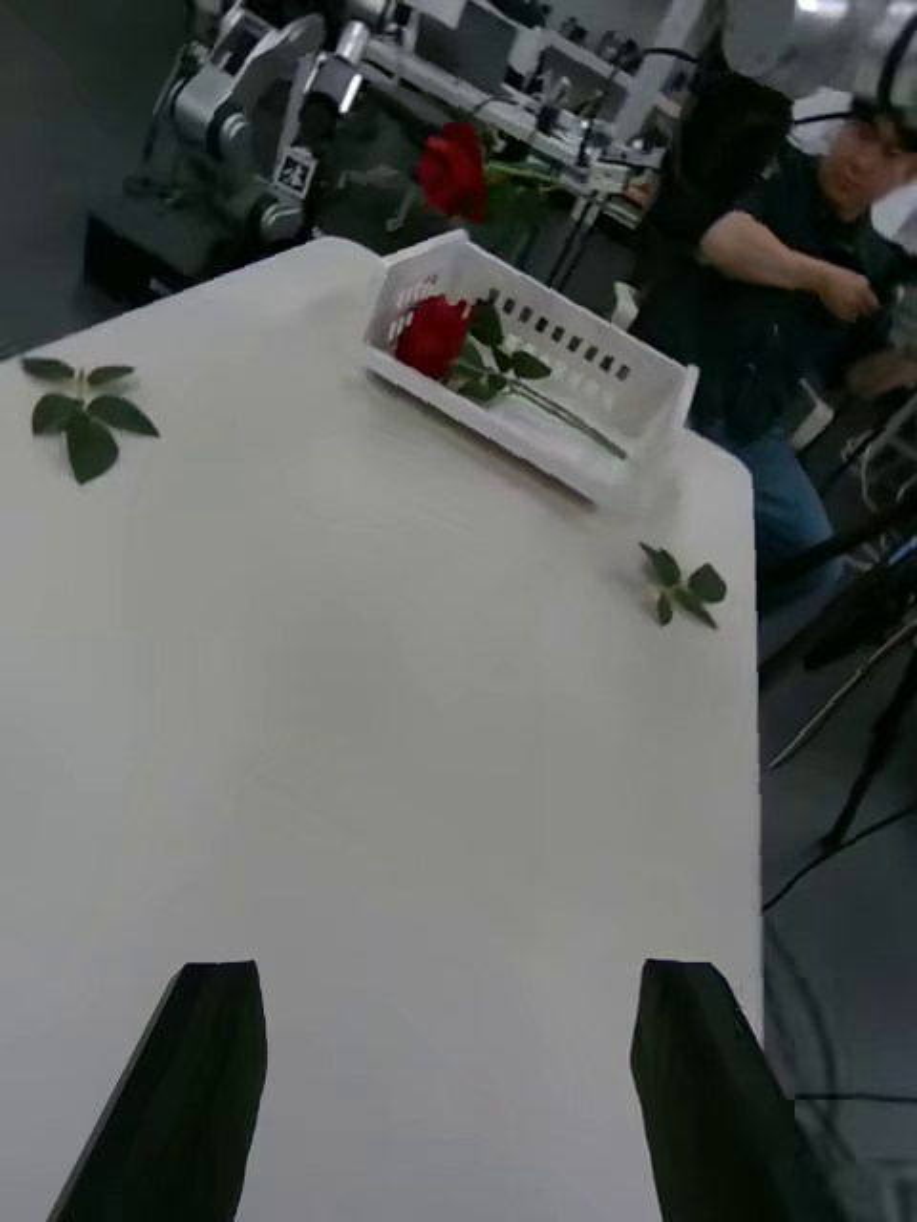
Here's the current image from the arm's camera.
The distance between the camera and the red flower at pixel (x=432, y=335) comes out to 81.6 cm.
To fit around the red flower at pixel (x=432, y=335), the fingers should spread 6.2 cm.
